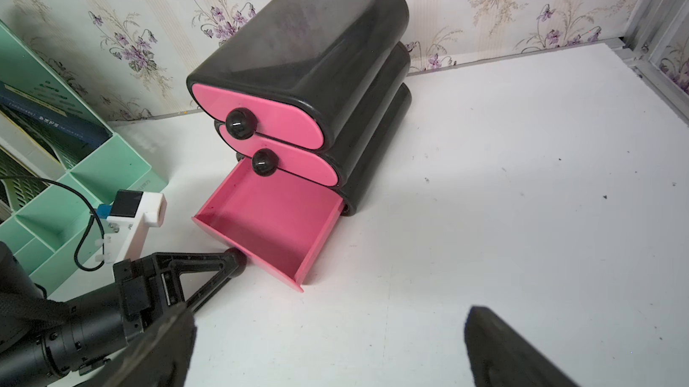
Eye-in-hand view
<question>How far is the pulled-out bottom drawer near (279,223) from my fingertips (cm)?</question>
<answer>29.1 cm</answer>
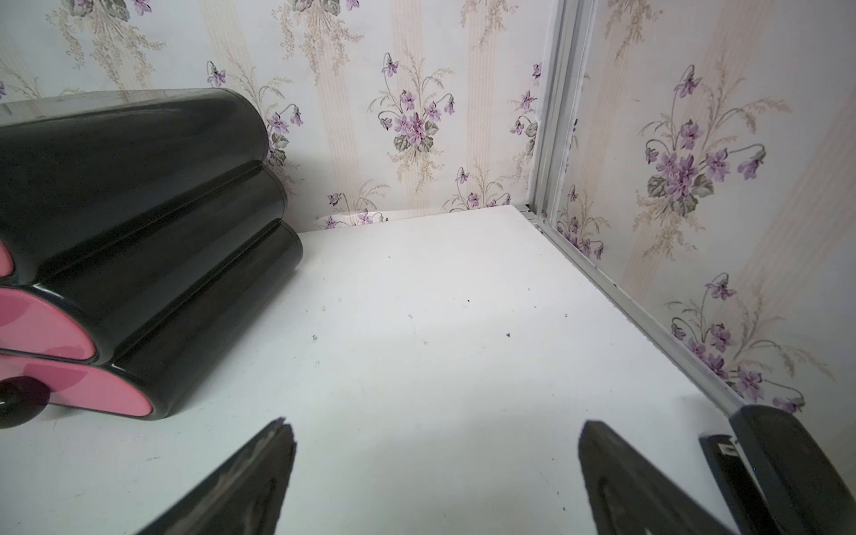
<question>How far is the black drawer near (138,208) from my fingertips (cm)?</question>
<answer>22.3 cm</answer>
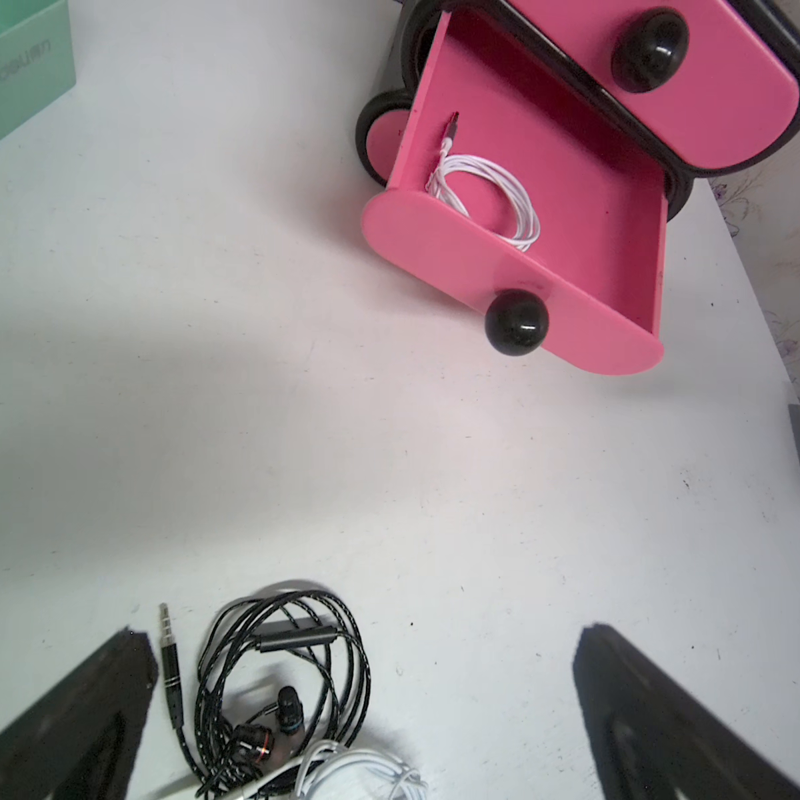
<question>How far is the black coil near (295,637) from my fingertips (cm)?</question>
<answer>12.5 cm</answer>
